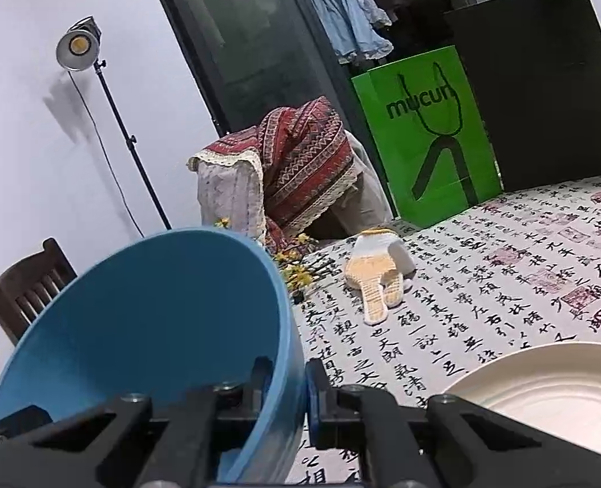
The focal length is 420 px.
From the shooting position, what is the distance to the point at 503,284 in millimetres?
444

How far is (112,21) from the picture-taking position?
1.75 meters

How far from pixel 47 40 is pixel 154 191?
40.34 inches

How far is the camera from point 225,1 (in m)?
1.96

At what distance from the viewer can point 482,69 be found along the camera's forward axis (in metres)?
0.63

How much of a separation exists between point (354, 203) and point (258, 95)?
108.5cm

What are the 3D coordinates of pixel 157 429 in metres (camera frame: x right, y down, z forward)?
(-0.031, 0.040, 0.083)

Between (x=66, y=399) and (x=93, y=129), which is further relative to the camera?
(x=93, y=129)

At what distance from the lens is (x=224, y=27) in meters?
1.99

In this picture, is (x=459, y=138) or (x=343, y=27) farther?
(x=343, y=27)

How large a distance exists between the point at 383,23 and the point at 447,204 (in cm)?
234.2

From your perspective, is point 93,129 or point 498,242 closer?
point 498,242

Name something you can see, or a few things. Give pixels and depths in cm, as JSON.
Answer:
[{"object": "knitted toy", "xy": [377, 267], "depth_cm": 59.0}, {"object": "black bag", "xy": [543, 84], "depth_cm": 58.8}, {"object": "white ridged bowl", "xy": [600, 415], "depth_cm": 20.6}, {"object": "large blue bowl", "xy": [148, 329], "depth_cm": 19.1}, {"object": "green bag", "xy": [423, 141], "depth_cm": 66.4}]

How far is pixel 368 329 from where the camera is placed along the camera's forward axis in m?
0.48

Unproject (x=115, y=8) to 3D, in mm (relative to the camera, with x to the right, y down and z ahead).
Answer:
(-910, -1196, 1741)

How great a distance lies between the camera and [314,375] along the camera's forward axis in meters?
0.12

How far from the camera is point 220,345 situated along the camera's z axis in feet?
0.60

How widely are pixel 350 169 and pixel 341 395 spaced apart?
3.915 feet
